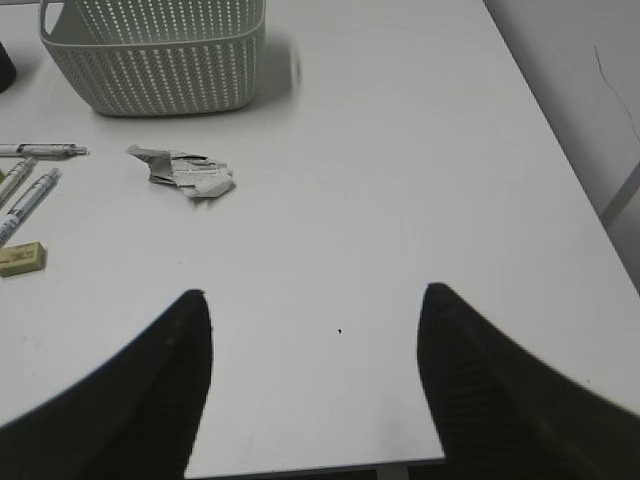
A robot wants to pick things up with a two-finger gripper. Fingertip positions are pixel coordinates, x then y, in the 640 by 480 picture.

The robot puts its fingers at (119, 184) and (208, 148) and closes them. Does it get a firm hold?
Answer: Yes

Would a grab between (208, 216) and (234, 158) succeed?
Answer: No

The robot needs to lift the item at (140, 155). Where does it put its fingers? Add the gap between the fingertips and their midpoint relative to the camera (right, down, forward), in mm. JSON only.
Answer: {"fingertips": [[168, 207], [198, 150]], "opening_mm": 71, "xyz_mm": [-125, -39, 446]}

